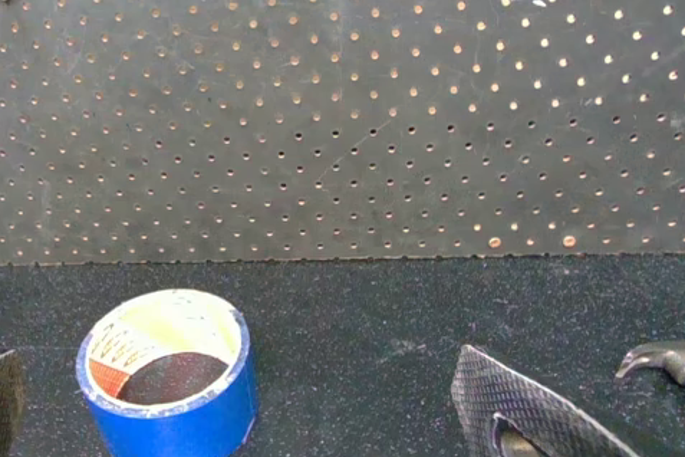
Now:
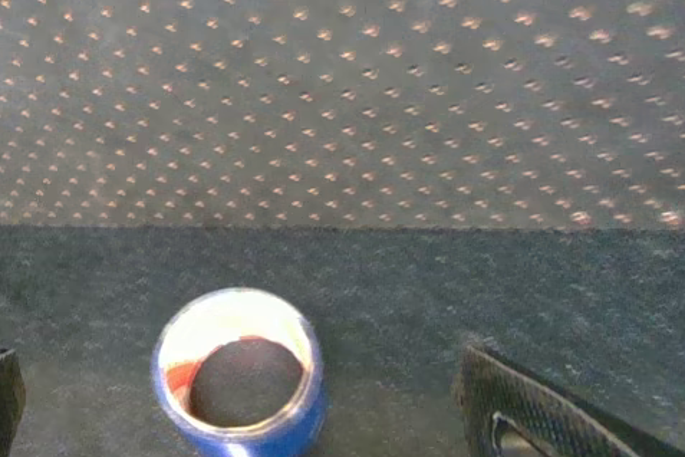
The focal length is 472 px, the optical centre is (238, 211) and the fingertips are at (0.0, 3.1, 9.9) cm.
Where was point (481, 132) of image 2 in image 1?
[398, 158]
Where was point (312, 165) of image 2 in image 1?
[250, 192]
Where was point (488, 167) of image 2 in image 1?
[408, 191]
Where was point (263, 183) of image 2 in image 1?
[204, 211]
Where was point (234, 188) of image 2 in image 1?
[177, 218]
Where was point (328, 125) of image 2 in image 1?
[262, 150]
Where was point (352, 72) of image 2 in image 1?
[279, 97]
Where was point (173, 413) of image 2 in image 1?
[95, 393]
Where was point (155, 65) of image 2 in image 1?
[110, 91]
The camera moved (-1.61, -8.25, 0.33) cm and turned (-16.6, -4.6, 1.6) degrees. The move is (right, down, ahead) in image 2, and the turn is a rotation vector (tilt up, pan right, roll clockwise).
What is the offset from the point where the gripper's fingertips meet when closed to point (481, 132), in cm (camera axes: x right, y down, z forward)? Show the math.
Match in image 1: (398, 158)
Lens distortion: small
Corrected for the turn = (398, 158) rotated by (16.6, 4.6, -1.6) degrees = (453, 0)
Disparity in y = 0 − 132 = -132 px
Pixels from centre = 0 − 211 = -211 px
Depth = (focal length × move down − pixels from centre × move ahead) ÷ disparity = (472 × (-8.25) − (-211) × 0.33) ÷ (-132) = (-3894 − (-69.63)) ÷ (-132) = -3824.37 ÷ (-132) = 29.0 cm
Right of the camera = (x − centre x) × depth ÷ focal length = (481 − 238) × 29.0 ÷ 472 = 14.9 cm
Down from the camera = (y − centre y) × depth ÷ focal length = (132 − 211) × 29.0 ÷ 472 = -4.9 cm
From the fingertips = (right, down, depth) − fingertips = (14.9, -4.9, 29.0) − (0.0, 3.1, 9.9) = (14.9, -8.0, 19.1) cm
Between the fingers? no
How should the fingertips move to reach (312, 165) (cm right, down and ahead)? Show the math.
Match in image 1: (250, 192)
Lens distortion: small
Corrected for the turn = (250, 192) rotated by (16.6, 4.6, -1.6) degrees = (288, 48)
Disparity in y = 48 − 165 = -117 px
Pixels from centre = 48 − 211 = -163 px
Depth = (focal length × move down − pixels from centre × move ahead) ÷ disparity = (472 × (-8.25) − (-163) × 0.33) ÷ (-117) = (-3894 − (-53.79)) ÷ (-117) = -3840.21 ÷ (-117) = 32.8 cm
Right of the camera = (x − centre x) × depth ÷ focal length = (312 − 238) × 32.8 ÷ 472 = 5.1 cm
Down from the camera = (y − centre y) × depth ÷ focal length = (165 − 211) × 32.8 ÷ 472 = -3.2 cm
From the fingertips = (right, down, depth) − fingertips = (5.1, -3.2, 32.8) − (0.0, 3.1, 9.9) = (5.1, -6.3, 22.9) cm
Between the fingers? no
